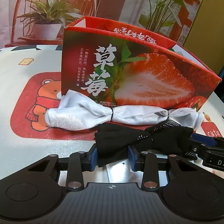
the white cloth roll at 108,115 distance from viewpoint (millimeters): 196
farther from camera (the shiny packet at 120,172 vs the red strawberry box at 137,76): red strawberry box
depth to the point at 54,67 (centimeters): 28.7
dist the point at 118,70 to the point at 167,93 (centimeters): 10.2
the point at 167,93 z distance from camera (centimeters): 21.4
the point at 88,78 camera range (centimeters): 18.3
